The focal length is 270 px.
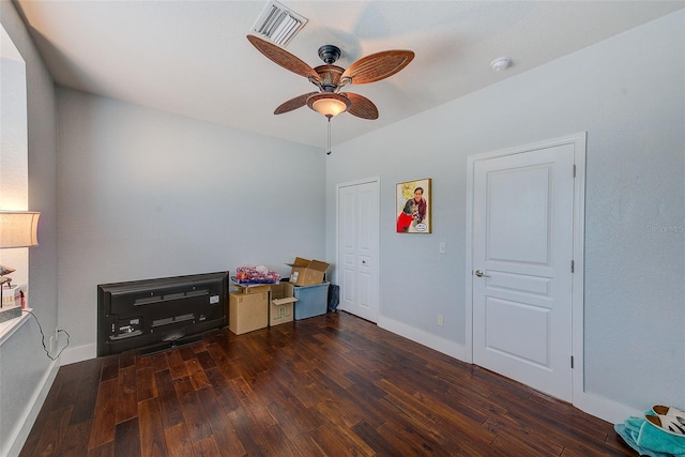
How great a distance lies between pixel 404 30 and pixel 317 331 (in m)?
3.23

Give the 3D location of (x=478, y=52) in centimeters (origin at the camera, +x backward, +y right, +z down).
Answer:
(-204, 104, -134)

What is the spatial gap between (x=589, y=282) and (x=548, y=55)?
5.78 feet

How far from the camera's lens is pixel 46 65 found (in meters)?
2.24

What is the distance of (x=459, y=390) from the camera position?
2.25 meters

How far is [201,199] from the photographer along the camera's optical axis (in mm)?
3420

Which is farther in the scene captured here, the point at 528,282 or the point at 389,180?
the point at 389,180

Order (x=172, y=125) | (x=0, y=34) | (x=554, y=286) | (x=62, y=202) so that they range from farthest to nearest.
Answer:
(x=172, y=125)
(x=62, y=202)
(x=554, y=286)
(x=0, y=34)

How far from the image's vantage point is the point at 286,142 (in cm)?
420

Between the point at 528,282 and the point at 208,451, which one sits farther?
the point at 528,282

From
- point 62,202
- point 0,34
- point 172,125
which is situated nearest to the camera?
point 0,34

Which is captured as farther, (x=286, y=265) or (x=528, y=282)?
(x=286, y=265)

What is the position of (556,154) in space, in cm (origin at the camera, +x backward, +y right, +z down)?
(-216, 173, -60)

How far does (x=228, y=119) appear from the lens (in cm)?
338

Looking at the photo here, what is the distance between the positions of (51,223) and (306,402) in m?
2.75

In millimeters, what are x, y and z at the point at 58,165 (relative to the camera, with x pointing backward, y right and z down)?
(-2584, -2754, -612)

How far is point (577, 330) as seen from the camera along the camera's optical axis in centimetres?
205

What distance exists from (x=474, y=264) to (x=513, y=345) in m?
0.77

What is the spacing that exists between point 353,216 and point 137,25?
309 centimetres

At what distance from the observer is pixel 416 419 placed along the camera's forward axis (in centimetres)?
191

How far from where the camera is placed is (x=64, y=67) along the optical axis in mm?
2287

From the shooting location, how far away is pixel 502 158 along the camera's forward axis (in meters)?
2.47

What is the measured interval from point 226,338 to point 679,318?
12.8 feet
